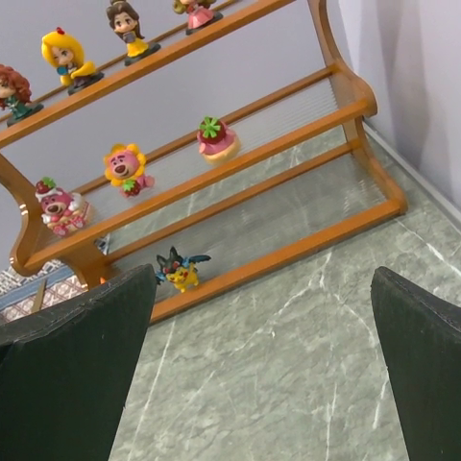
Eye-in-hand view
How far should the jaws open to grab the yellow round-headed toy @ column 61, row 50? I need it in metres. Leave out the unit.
0.036
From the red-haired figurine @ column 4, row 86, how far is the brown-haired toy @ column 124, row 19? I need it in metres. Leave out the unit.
0.153
